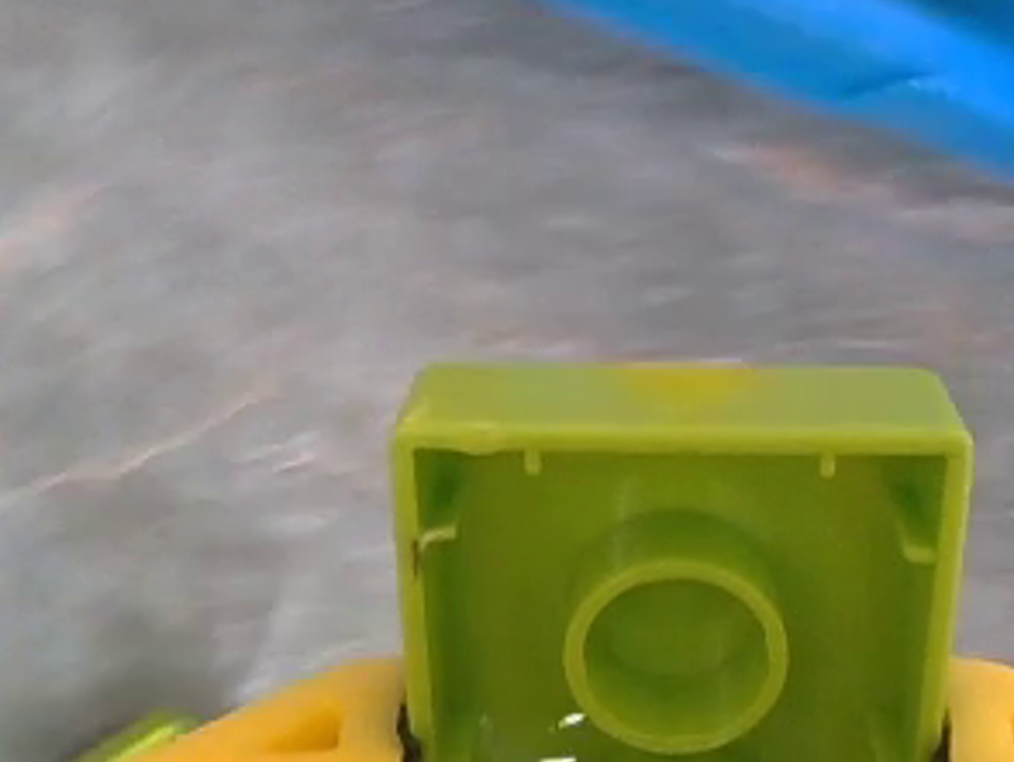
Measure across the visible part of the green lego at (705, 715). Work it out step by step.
Physical span ≈ 3.0 cm
Edge pixels: (408, 715), (943, 715)
Apparent span = 943 - 408 = 535 px
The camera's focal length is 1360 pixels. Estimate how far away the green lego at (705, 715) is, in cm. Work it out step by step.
Depth = focal length * physical span / apparent span = 1360 * 3.0 / 535 = 7.6 cm
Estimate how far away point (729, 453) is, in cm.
7.5
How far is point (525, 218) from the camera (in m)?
0.292
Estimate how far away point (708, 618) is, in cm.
7.8
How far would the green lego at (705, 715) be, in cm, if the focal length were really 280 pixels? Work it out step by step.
Depth = focal length * physical span / apparent span = 280 * 3.0 / 535 = 1.6 cm
